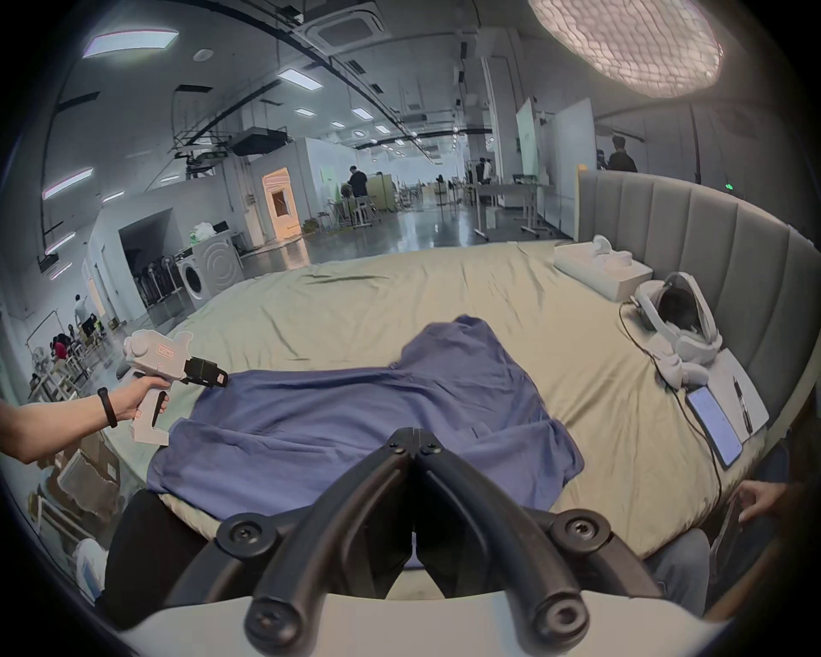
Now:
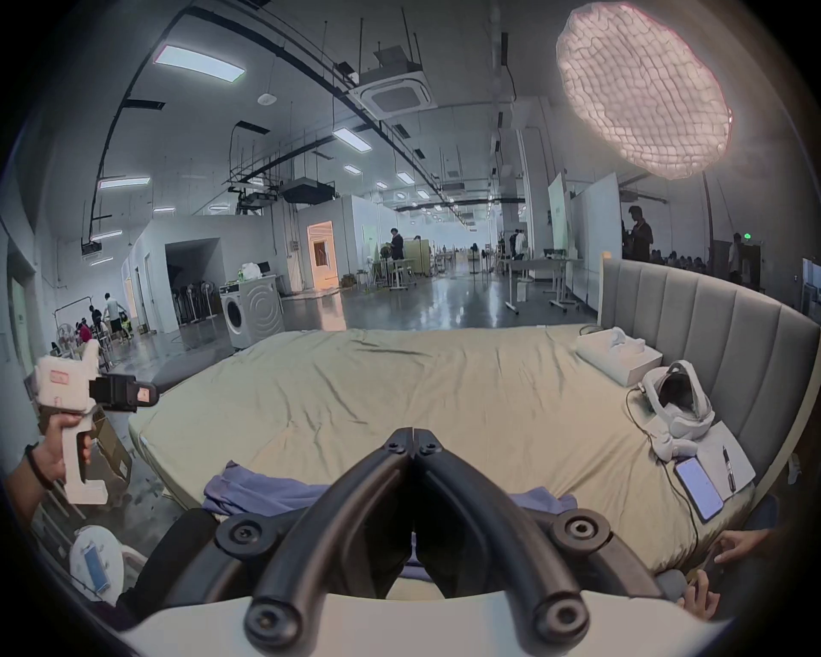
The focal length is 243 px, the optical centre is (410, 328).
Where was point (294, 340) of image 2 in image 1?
[246, 287]
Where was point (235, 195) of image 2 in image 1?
[183, 161]
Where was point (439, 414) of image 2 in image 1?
[393, 337]
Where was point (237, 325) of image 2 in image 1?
[198, 290]
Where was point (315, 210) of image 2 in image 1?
[269, 159]
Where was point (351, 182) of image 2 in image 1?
[305, 126]
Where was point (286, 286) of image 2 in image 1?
[248, 242]
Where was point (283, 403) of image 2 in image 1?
[225, 354]
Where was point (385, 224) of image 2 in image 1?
[344, 163]
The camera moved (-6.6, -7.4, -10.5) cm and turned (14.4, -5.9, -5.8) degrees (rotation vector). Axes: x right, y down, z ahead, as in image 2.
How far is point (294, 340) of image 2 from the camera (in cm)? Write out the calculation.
Match in image 1: (246, 287)
Lens distortion: too large to triangulate
Depth by eye ≈ 128.9 cm
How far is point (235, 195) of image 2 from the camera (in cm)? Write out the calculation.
Match in image 1: (183, 161)
Lens distortion: too large to triangulate
Depth by eye ≈ 547.9 cm
